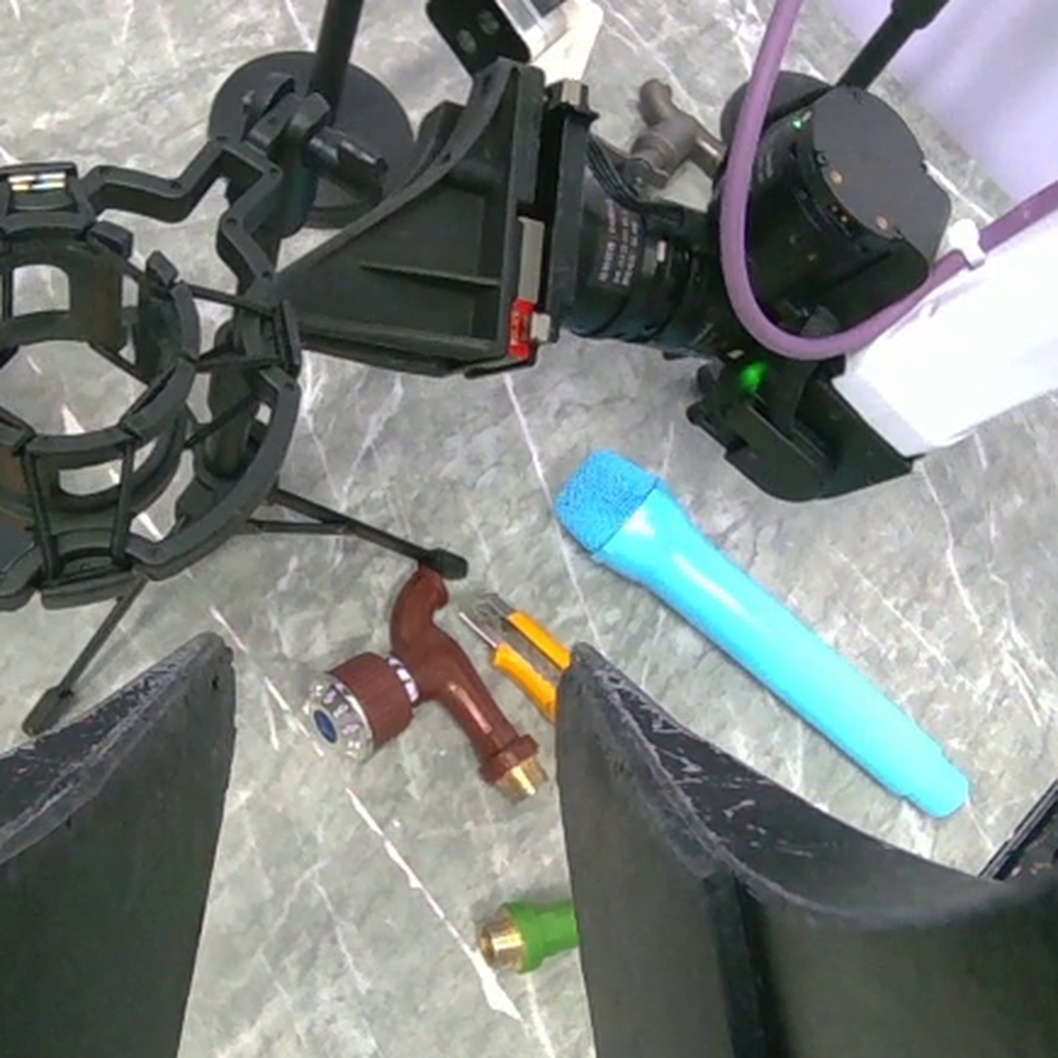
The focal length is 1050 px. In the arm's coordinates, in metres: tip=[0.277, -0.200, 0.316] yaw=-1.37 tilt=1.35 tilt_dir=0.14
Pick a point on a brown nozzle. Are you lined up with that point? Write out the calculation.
Brown nozzle: at (407, 677)
Where the gripper would land if lowered vertically: (229, 906)
Error right in the image ≈ 0.061 m
Error up in the image ≈ 0.089 m
Image right, in the arm's axes = (cos(yaw), sin(yaw)) = (cos(-1.37), sin(-1.37)) = (0.199, -0.980)
Image up, in the arm's axes = (-sin(yaw), cos(yaw)) = (0.980, 0.199)
Move = error right · image right + error up · image up = 0.061 · (0.199, -0.980) + 0.089 · (0.980, 0.199) = (0.099, -0.042) m
Goal = tip + move = (0.277, -0.200) + (0.099, -0.042) = (0.376, -0.242) m
Distance to move = √(0.099² + (-0.042)²) = 0.108 m
Lined up (within 0.02 m)? 0.108 ≥ 0.02, so no
